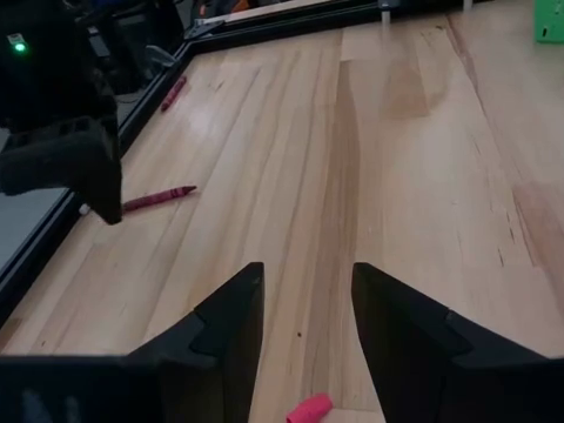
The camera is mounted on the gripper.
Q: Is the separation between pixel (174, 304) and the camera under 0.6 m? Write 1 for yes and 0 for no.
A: 1
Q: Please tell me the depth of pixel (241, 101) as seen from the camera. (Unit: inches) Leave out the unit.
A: 18.9
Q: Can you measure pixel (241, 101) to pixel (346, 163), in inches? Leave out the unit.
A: 7.9
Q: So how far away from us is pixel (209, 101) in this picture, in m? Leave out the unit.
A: 0.502
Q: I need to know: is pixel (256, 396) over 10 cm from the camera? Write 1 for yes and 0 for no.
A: 1
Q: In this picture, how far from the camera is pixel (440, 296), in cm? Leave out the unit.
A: 23.0
